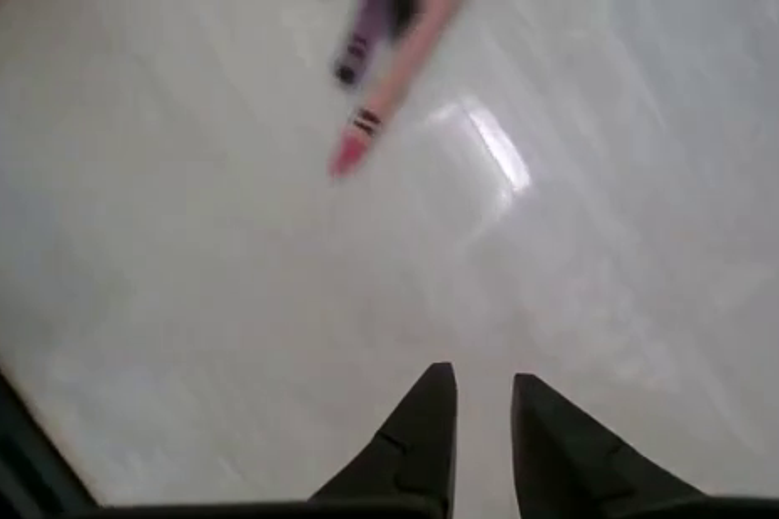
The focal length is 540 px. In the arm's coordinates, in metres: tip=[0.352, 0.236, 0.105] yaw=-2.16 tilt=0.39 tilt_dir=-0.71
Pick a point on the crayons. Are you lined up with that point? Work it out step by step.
Crayons: pixel (393, 86)
Where the gripper would land: (454, 364)
Gap right in the image ≈ -0.022 m
Gap up in the image ≈ 0.097 m
Image right, in the arm's axes = (cos(yaw), sin(yaw)) = (cos(-2.16), sin(-2.16)) = (-0.556, -0.831)
Image up, in the arm's axes = (-sin(yaw), cos(yaw)) = (0.831, -0.556)
Move = gap right × image right + gap up × image up = -0.022 × (-0.556, -0.831) + 0.097 × (0.831, -0.556) = (0.093, -0.036) m
Goal = tip + move = (0.352, 0.236) + (0.093, -0.036) = (0.445, 0.200) m
Distance to move = √(0.093² + (-0.036)²) = 0.100 m
Lined up (within 0.02 m)? 0.100 ≥ 0.02, so no
